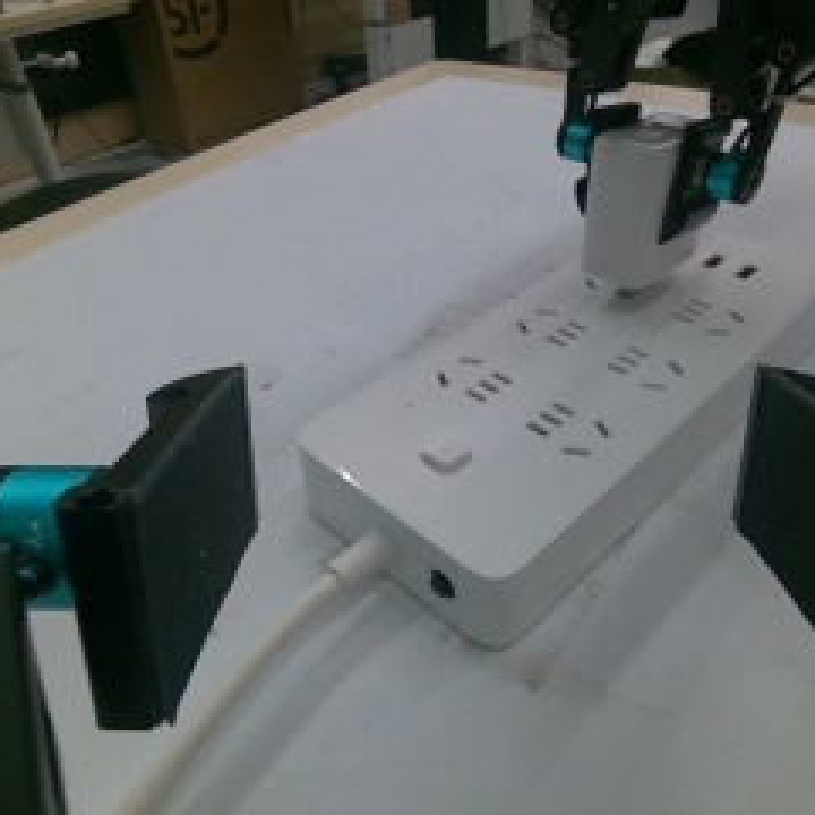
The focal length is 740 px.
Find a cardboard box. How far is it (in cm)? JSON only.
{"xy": [208, 49], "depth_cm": 238.4}
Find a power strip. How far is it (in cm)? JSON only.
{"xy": [504, 453], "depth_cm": 21.6}
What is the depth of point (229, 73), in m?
2.471
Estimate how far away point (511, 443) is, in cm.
21.9
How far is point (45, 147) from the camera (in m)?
1.707
